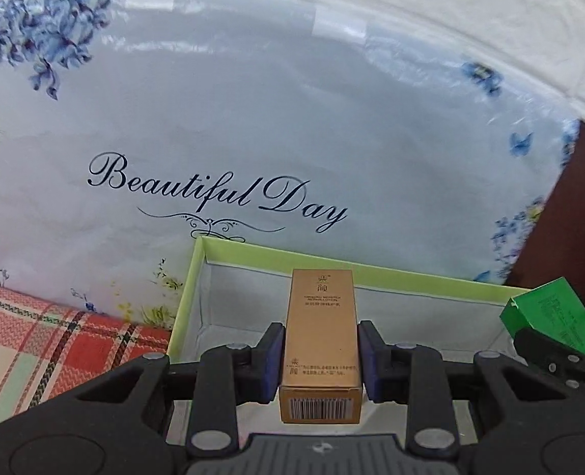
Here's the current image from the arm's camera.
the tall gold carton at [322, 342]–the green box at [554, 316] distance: 0.169m
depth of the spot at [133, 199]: 0.236m
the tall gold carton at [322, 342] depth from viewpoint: 0.127m
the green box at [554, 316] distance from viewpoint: 0.194m
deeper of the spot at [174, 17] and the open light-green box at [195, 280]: the open light-green box at [195, 280]
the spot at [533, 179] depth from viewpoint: 0.231m
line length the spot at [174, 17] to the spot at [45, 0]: 0.092m
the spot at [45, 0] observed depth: 0.160m
